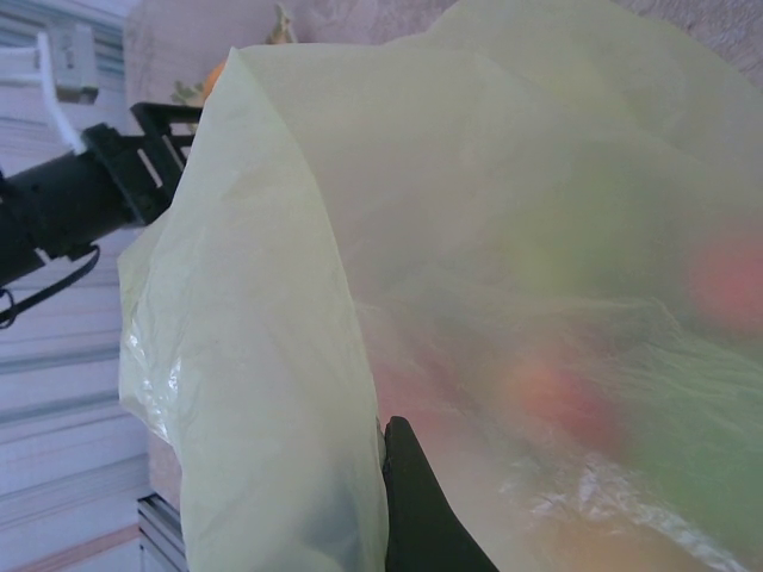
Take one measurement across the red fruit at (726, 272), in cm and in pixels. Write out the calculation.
Actual span ~ 3.8 cm
Endpoints: (726, 236), (726, 328)
Apparent span = 328 - 236 = 92 px
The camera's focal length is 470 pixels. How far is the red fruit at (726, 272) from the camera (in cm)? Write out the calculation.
Distance = focal length * actual span / apparent span = 470 * 3.8 / 92 = 19.4 cm
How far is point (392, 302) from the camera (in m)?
0.293
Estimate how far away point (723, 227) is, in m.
0.189
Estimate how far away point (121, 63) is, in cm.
72.3
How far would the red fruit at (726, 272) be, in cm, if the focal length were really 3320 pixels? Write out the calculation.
Distance = focal length * actual span / apparent span = 3320 * 3.8 / 92 = 137.1 cm
